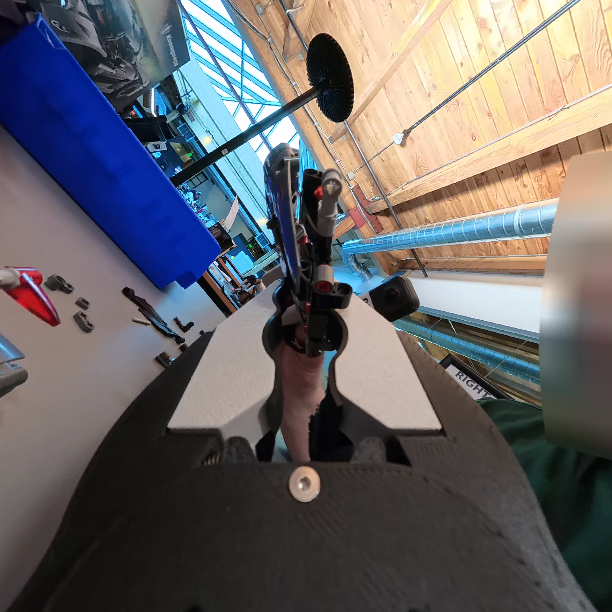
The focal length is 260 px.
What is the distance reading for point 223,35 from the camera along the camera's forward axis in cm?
472.0

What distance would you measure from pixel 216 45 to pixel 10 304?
6979mm

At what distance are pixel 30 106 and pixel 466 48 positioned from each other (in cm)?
319.6

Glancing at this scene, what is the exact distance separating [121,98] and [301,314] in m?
0.567

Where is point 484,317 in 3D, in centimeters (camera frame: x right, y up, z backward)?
(180.8, -11.5, -260.2)

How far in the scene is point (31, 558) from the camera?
0.267ft

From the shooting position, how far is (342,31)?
3038mm

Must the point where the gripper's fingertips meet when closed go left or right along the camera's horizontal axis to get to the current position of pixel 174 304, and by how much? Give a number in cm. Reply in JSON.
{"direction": "left", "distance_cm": 19.2}

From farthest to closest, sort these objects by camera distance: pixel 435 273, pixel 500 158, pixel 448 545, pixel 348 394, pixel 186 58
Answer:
pixel 435 273
pixel 500 158
pixel 186 58
pixel 348 394
pixel 448 545

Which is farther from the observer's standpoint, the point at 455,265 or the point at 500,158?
the point at 455,265

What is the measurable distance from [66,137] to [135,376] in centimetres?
29.2

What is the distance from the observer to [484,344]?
3090 millimetres

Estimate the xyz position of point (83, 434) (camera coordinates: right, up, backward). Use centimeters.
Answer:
(-10.7, -6.2, -12.4)

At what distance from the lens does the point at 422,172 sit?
336.1 cm

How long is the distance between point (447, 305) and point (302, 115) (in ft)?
11.598

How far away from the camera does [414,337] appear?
4384 millimetres

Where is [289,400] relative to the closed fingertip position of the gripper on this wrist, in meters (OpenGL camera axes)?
(-0.019, -0.122, -0.138)

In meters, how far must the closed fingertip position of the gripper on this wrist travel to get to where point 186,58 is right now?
0.573

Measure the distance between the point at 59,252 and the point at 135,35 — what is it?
1.238ft

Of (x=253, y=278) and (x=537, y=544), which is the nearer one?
(x=537, y=544)

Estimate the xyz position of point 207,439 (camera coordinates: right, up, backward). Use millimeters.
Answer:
(-23, -32, -61)

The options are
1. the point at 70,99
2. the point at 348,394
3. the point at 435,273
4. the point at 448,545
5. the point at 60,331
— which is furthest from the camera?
the point at 435,273

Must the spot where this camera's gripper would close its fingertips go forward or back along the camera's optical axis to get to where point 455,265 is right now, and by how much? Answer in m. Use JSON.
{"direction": "forward", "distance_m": 3.447}

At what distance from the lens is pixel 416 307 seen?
0.278m

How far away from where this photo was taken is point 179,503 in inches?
1.83

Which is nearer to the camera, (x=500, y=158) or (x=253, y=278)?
(x=500, y=158)

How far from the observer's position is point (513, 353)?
9.188 ft
